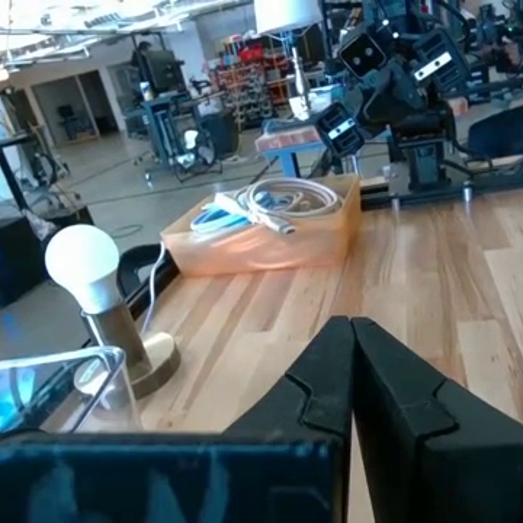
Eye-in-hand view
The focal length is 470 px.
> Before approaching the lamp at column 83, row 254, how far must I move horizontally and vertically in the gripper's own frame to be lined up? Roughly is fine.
Left by 206 mm and down by 73 mm.
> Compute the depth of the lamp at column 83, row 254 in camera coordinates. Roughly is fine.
401 mm.
